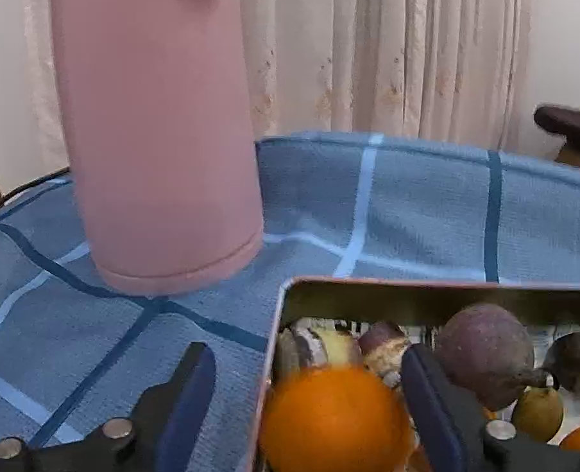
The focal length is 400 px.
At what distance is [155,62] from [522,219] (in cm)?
27.7

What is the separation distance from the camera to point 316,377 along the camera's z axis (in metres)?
0.12

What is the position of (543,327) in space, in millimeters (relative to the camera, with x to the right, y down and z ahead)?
(150, 53, 195)

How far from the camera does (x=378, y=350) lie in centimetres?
16.1

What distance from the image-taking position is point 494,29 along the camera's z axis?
5.371ft

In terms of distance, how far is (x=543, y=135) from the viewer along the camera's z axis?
2.08 m

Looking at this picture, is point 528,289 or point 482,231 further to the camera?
point 482,231

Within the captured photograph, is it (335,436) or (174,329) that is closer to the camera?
(335,436)

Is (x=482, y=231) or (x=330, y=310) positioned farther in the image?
(x=482, y=231)

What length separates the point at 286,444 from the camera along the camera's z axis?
0.11 metres

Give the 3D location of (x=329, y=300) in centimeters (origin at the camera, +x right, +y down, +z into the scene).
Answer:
(2.0, 3.2, 19.5)

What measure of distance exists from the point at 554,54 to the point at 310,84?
1864 mm

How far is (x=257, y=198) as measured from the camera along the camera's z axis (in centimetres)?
29.1

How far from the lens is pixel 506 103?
6.389ft

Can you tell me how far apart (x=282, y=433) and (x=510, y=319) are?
11.0cm

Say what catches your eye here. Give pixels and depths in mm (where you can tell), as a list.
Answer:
- pink kettle (157, 108): 200 mm
- metal tin (282, 313)
- purple passion fruit (484, 353): 143 mm

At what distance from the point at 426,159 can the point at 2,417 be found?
13.59 inches

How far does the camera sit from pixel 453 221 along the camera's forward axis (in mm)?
285
